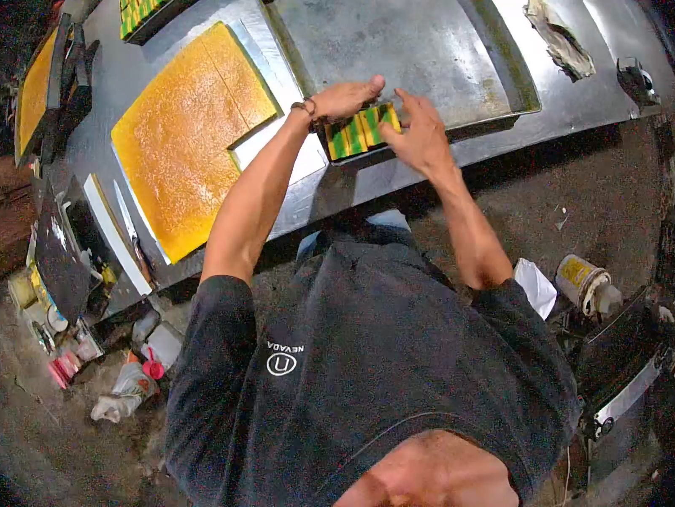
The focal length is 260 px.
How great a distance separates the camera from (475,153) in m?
0.451

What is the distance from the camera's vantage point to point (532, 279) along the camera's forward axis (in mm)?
1200

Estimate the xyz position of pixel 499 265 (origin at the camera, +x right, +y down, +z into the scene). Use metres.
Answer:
(0.231, 0.017, 0.318)

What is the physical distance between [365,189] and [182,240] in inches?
16.87

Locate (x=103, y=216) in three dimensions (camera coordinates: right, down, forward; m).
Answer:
(-0.701, -0.110, 0.535)

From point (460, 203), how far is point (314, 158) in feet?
0.948

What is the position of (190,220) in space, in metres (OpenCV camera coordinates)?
(-0.327, -0.074, 0.508)

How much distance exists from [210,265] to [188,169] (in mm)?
322

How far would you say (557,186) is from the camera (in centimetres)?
113.4

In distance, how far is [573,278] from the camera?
43.26 inches

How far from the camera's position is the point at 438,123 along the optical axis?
1.006 ft

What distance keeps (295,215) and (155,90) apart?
1.512 feet

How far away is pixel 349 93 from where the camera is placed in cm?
29.7

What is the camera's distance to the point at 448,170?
12.55 inches

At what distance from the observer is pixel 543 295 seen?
44.10 inches

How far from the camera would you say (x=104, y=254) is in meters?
0.593

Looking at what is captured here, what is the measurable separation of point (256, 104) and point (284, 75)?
0.270ft
